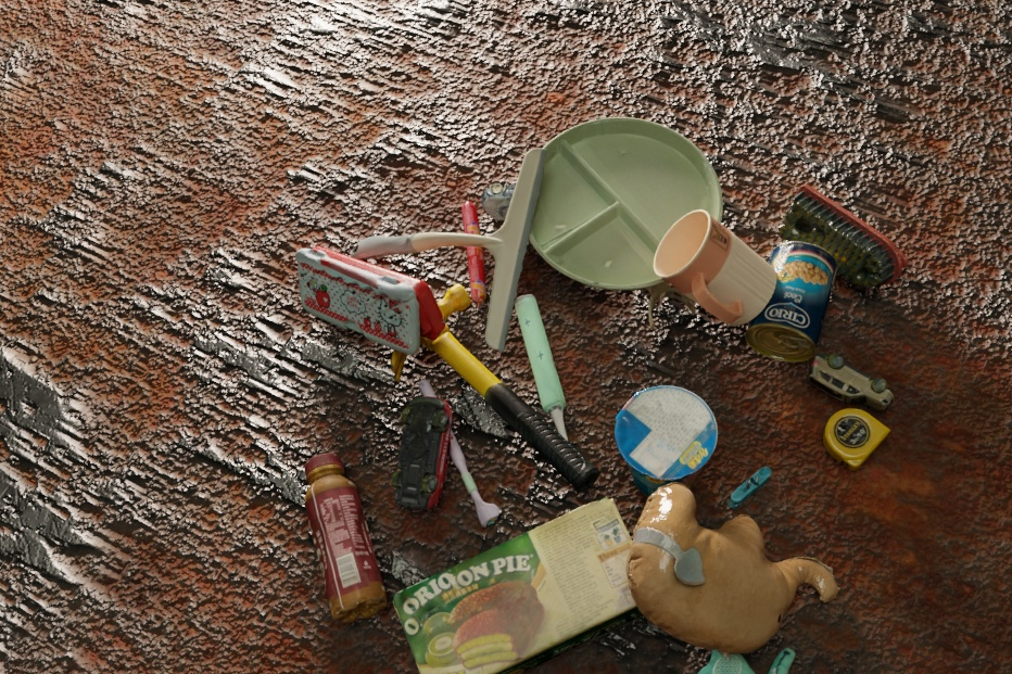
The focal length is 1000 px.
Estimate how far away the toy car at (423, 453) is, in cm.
105.4
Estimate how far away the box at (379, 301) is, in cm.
110.4
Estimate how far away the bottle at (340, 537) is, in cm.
103.5
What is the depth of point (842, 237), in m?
1.08
